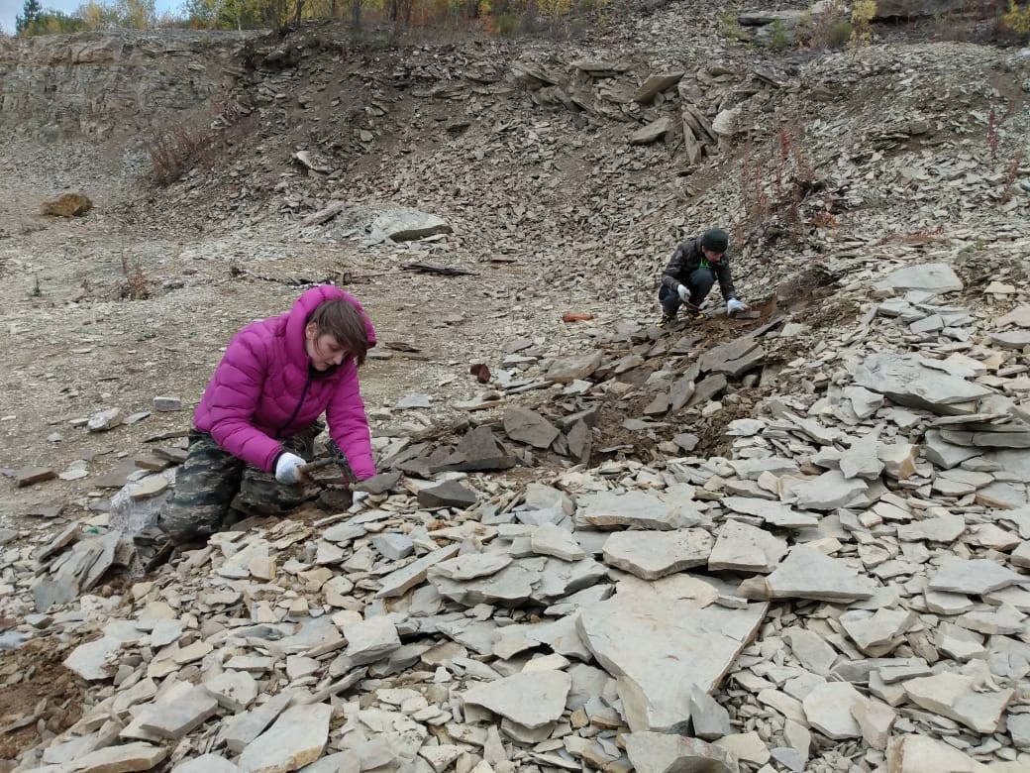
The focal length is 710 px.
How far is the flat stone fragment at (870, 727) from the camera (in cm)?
201.8
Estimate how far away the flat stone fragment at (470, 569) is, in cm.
287.7
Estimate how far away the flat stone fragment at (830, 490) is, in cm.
324.4
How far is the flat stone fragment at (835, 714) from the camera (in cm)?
210.4
